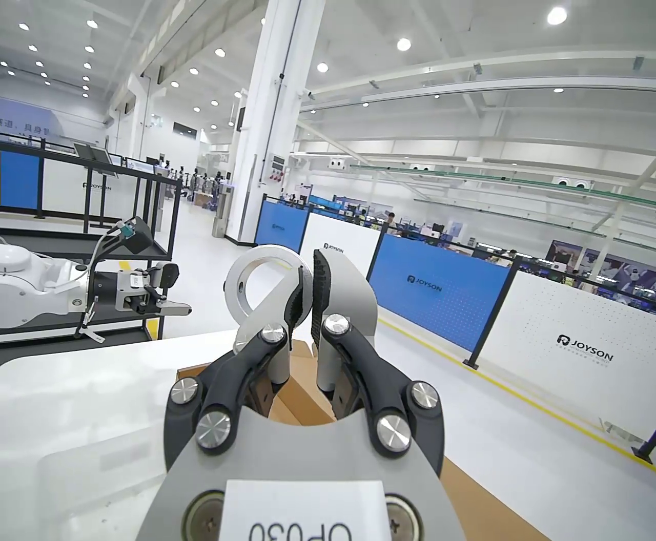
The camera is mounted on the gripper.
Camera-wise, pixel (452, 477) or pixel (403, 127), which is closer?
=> pixel (452, 477)
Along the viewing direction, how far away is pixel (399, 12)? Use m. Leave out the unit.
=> 2.99
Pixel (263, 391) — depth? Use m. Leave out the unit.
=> 0.08
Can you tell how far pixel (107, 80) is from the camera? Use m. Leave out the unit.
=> 5.47
